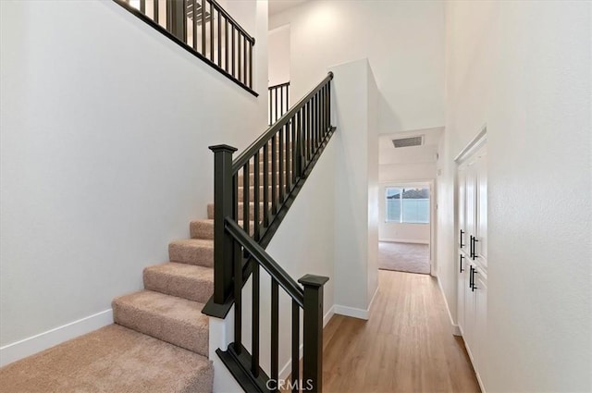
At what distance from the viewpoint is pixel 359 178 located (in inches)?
135

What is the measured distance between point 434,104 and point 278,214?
3463 millimetres

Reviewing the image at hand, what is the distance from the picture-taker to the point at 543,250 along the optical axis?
105 centimetres

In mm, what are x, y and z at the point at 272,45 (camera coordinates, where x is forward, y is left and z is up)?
(6465, 606, 3873)

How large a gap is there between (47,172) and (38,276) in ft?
2.29

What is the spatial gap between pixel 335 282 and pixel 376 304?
2.71 feet

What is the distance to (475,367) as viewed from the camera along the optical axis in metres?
2.17

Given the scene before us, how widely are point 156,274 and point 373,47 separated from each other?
488 cm

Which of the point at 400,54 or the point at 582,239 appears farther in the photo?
the point at 400,54

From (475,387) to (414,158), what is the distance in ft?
19.3

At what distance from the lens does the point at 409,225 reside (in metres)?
10.4

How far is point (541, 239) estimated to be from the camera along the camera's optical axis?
106 centimetres

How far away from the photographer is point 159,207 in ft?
7.98

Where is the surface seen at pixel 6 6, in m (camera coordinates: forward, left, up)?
(1.54, 1.77, 1.16)

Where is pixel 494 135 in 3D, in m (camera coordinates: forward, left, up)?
(1.61, -1.27, 0.39)

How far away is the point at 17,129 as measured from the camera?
1577mm

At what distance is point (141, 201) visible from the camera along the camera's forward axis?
2279 millimetres

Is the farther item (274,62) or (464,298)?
(274,62)

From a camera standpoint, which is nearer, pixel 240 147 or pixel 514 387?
pixel 514 387

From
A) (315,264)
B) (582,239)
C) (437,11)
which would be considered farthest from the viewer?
(437,11)

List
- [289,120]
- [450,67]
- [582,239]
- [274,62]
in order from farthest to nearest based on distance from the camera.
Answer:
[274,62] → [450,67] → [289,120] → [582,239]

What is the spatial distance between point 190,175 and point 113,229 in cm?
95

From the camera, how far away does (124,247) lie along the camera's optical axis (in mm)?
2131
